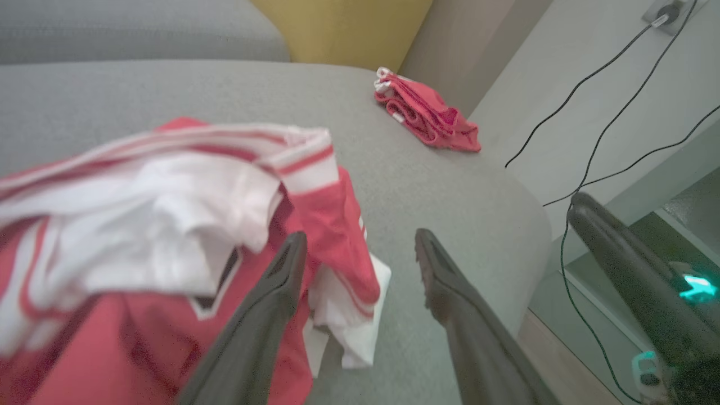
Work out which of point (221,16) and point (412,368) is closer to the camera.

point (412,368)

which one closer to camera, point (406,381) or point (589,152)?

point (406,381)

Give me the depth of point (561,27). (in inches)

31.2 inches

